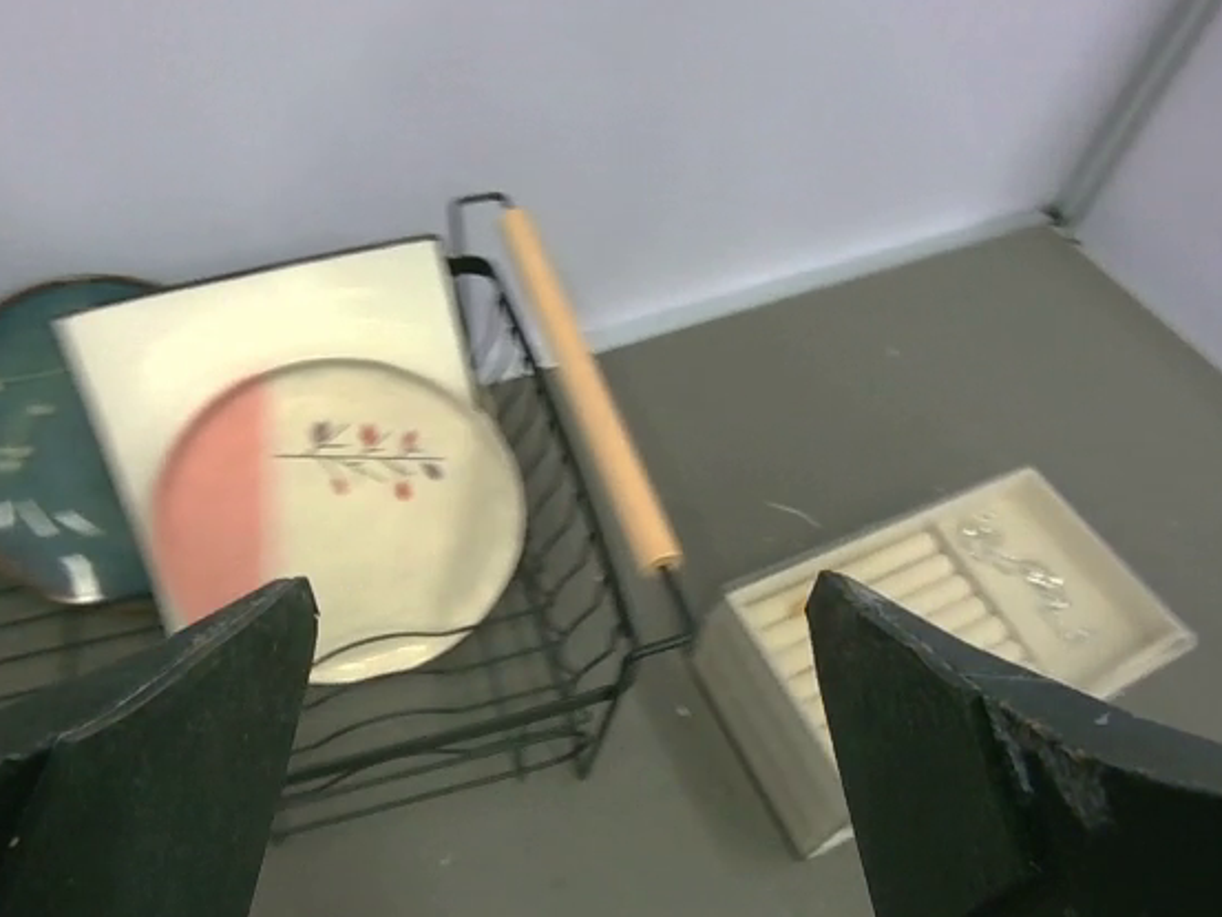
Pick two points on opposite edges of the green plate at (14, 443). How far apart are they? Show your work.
Actual span ≈ 18.5 cm
Opposite edges: (33, 589), (47, 283)
Span in pixels = √((47 − 33)² + (589 − 283)²) = 306 px
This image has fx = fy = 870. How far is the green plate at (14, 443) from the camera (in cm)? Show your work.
Depth = focal length × actual span ÷ span in pixels = 870 × 18.5 ÷ 306 = 52.6 cm
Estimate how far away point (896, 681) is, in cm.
11.1
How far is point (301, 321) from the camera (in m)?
0.479
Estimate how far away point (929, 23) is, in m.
0.638
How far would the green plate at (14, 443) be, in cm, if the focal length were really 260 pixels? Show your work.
Depth = focal length × actual span ÷ span in pixels = 260 × 18.5 ÷ 306 = 15.7 cm
